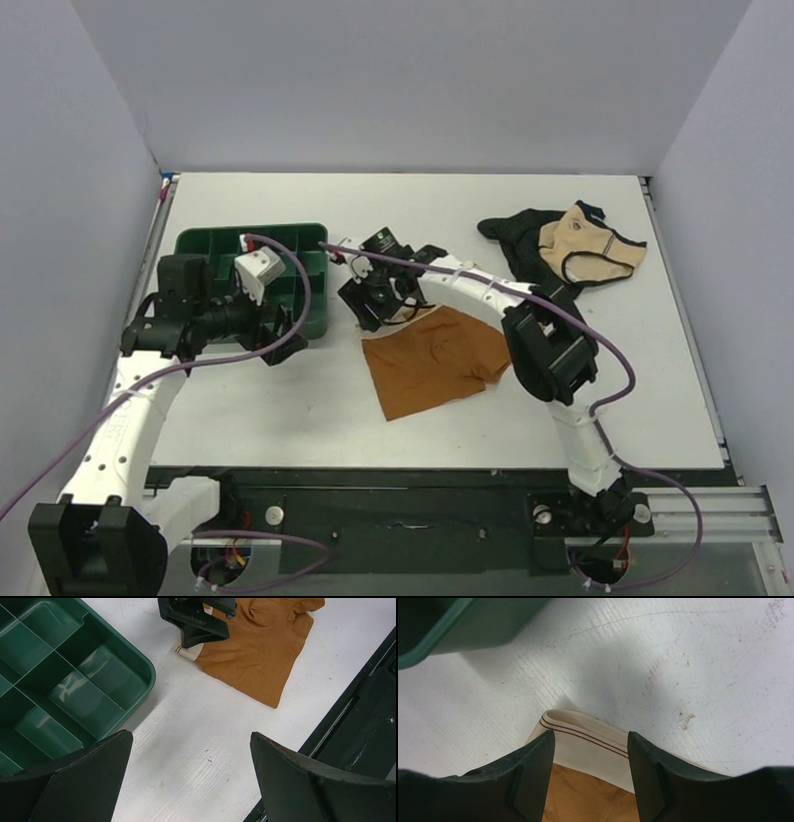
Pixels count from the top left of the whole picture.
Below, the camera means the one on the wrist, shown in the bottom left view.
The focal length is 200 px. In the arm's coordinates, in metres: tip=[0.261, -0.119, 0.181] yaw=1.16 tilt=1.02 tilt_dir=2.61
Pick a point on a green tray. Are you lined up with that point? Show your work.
Green tray: pixel (135, 658)
Going straight down, the gripper lands at: (173, 736)
Error right in the image ~ -0.057 m
Error up in the image ~ 0.100 m
Image right, in the arm's axes = (cos(yaw), sin(yaw)) = (cos(1.16), sin(1.16)) = (0.399, 0.917)
Image up, in the arm's axes = (-sin(yaw), cos(yaw)) = (-0.917, 0.399)
Move = error right * image right + error up * image up = -0.057 * (0.399, 0.917) + 0.100 * (-0.917, 0.399) = (-0.114, -0.012) m
Goal = tip + move = (0.261, -0.119) + (-0.114, -0.012) = (0.147, -0.131) m
Length of the move = sqrt((-0.114)**2 + (-0.012)**2) = 0.115 m
Lined up (within 0.02 m)? 0.115 >= 0.02, so no
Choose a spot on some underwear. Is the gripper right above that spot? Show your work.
Underwear: pixel (256, 654)
Going straight down, the gripper lands at: (173, 736)
Error right in the image ~ 0.143 m
Error up in the image ~ 0.146 m
Image right, in the arm's axes = (cos(yaw), sin(yaw)) = (cos(1.16), sin(1.16)) = (0.399, 0.917)
Image up, in the arm's axes = (-sin(yaw), cos(yaw)) = (-0.917, 0.399)
Move = error right * image right + error up * image up = 0.143 * (0.399, 0.917) + 0.146 * (-0.917, 0.399) = (-0.077, 0.189) m
Goal = tip + move = (0.261, -0.119) + (-0.077, 0.189) = (0.184, 0.070) m
Length of the move = sqrt((-0.077)**2 + 0.189**2) = 0.204 m
Lined up (within 0.02 m)? 0.204 >= 0.02, so no
